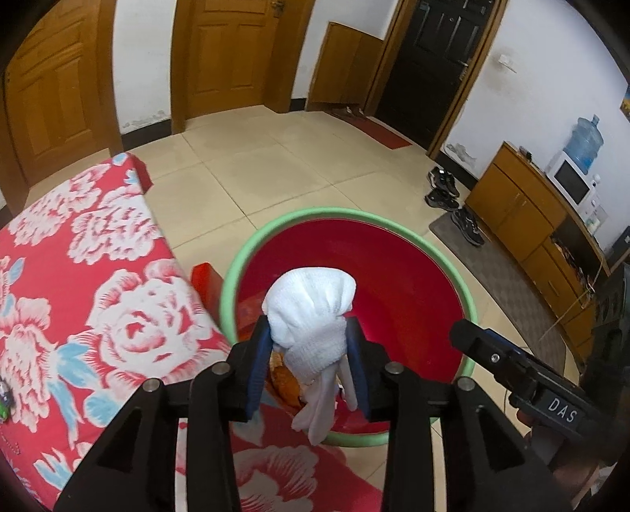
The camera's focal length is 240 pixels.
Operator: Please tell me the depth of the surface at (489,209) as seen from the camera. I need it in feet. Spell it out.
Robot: four feet
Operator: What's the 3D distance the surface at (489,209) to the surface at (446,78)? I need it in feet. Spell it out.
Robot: four feet
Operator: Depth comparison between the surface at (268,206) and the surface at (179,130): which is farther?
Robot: the surface at (179,130)
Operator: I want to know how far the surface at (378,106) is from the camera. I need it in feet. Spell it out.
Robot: seven feet
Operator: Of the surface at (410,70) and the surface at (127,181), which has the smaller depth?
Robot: the surface at (127,181)
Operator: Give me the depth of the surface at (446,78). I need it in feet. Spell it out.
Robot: five feet
